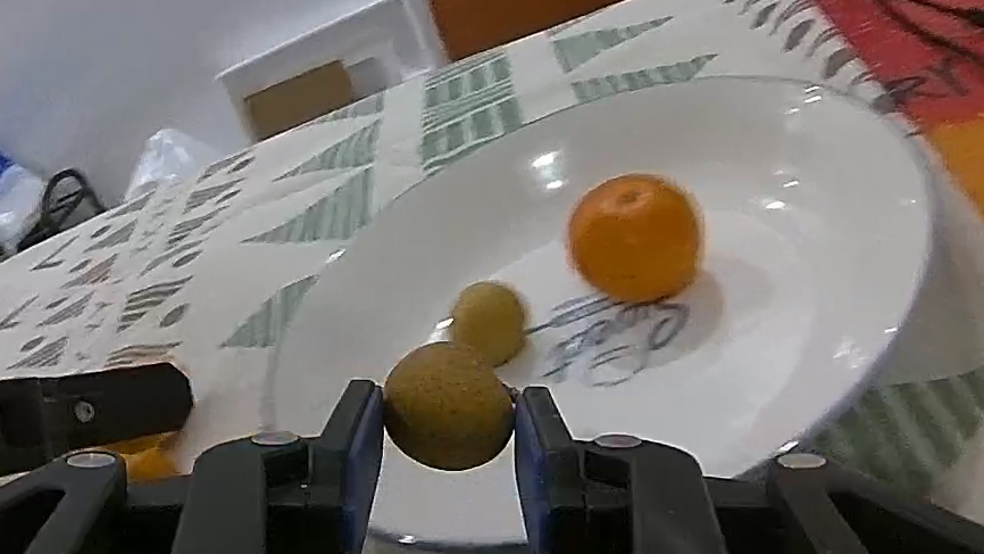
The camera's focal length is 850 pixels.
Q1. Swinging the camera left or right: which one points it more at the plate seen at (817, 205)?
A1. right

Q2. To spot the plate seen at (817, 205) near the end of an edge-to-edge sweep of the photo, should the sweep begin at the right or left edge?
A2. left

